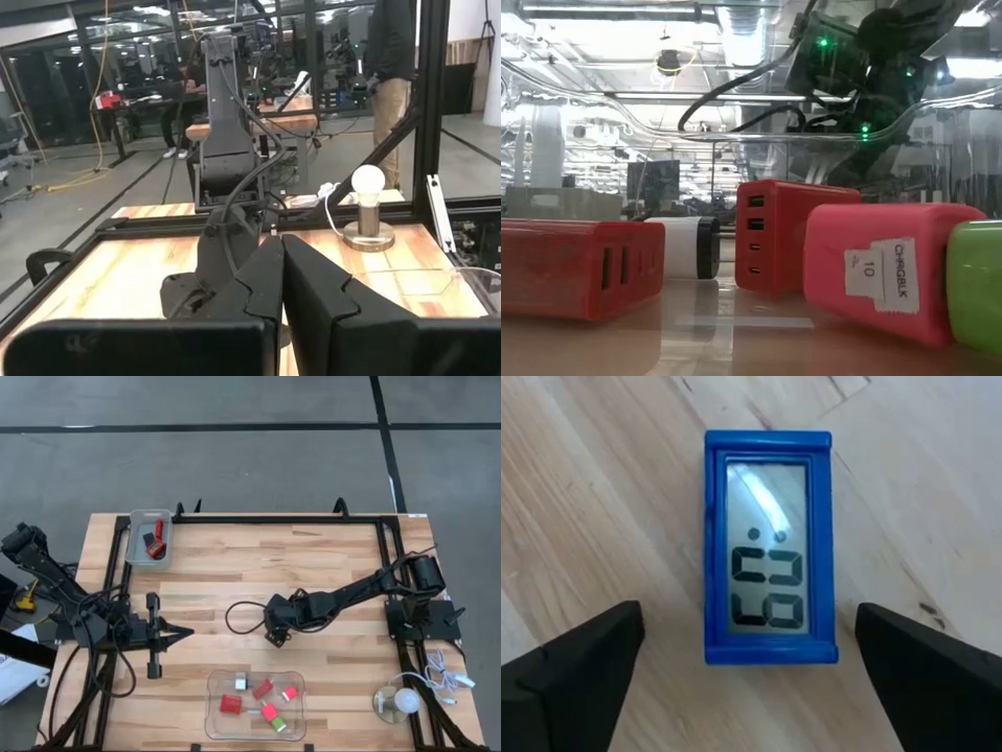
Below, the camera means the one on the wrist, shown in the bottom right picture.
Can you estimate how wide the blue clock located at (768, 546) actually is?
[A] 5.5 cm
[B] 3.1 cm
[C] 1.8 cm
B

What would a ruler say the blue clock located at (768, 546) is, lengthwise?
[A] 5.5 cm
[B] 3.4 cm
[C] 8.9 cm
A

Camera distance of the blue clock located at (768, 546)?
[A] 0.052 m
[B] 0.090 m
B

